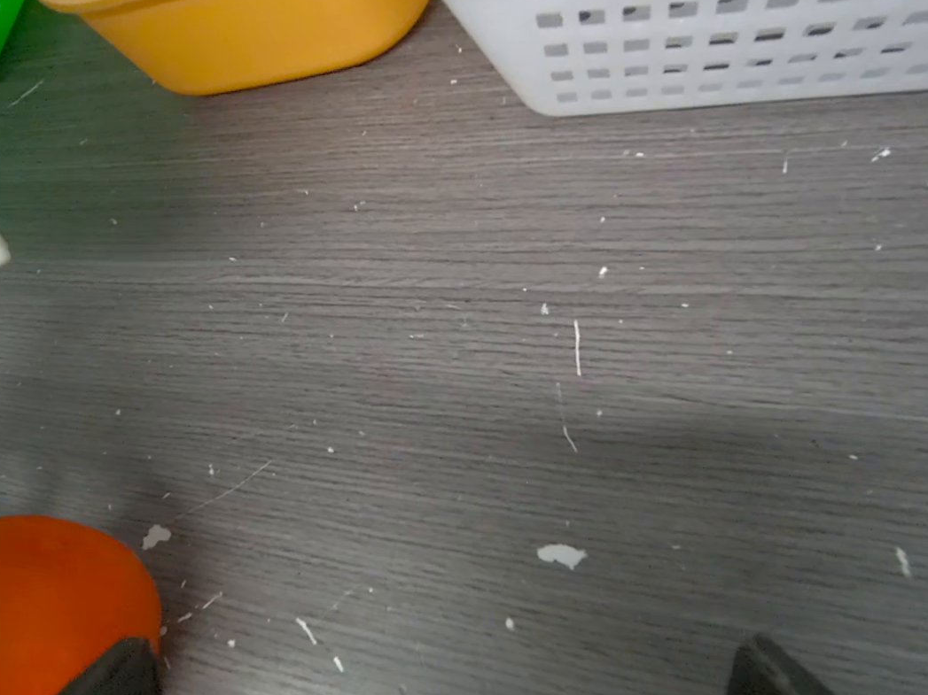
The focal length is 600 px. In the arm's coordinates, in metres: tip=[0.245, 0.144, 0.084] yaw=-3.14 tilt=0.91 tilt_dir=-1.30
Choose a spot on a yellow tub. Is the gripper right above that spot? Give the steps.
Yellow tub: at (230, 19)
Spot straight below the gripper: (541, 639)
Gap right in the picture ≈ -0.093 m
Gap up in the picture ≈ 0.186 m
Picture right, in the arm's axes = (cos(yaw), sin(yaw)) = (cos(-3.14), sin(-3.14)) = (-1.000, -0.002)
Picture up, in the arm's axes = (-sin(yaw), cos(yaw)) = (0.002, -1.000)
Move = gap right · picture right + gap up · picture up = -0.093 · (-1.000, -0.002) + 0.186 · (0.002, -1.000) = (0.093, -0.186) m
Target = tip + move = (0.245, 0.144) + (0.093, -0.186) = (0.338, -0.042) m
Length of the move = √(0.093² + (-0.186)²) = 0.208 m
Lined up (within 0.02 m)? 0.208 ≥ 0.02, so no
